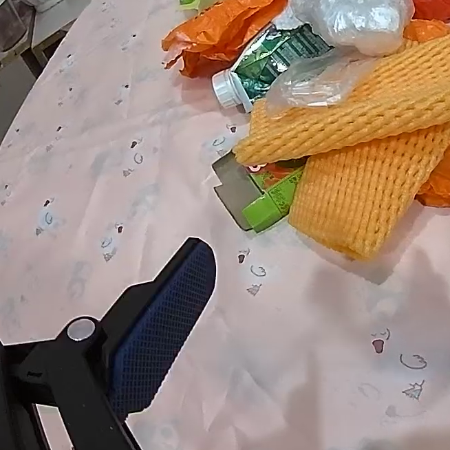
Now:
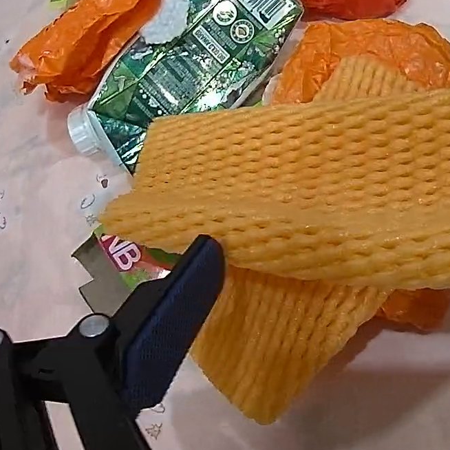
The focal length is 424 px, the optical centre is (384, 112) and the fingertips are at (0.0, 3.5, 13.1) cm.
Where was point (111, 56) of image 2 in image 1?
[250, 37]
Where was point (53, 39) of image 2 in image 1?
[204, 23]
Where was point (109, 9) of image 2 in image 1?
[250, 4]
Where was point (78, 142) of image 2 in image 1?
[220, 95]
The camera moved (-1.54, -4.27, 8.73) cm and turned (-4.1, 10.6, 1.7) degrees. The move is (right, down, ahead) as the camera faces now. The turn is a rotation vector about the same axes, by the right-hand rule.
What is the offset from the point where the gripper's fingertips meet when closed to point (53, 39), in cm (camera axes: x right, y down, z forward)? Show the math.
In image 1: (204, 23)
Lens distortion: too large to triangulate
Estimated depth: about 16.5 cm
Right of the camera: about -16.8 cm
Down from the camera: about -3.7 cm
Offset = (right, down, depth) - fingertips = (-16.8, -3.7, 16.5) - (0.0, 3.5, 13.1) = (-16.8, -7.2, 3.4) cm
Would closing now pinch that exact spot? no
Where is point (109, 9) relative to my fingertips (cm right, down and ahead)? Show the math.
In image 1: (250, 4)
Lens distortion: too large to triangulate
Estimated depth: about 16.8 cm
Right of the camera: about -13.2 cm
Down from the camera: about -5.0 cm
Offset = (right, down, depth) - fingertips = (-13.2, -5.0, 16.8) - (0.0, 3.5, 13.1) = (-13.2, -8.5, 3.7) cm
Would closing now pinch that exact spot? no
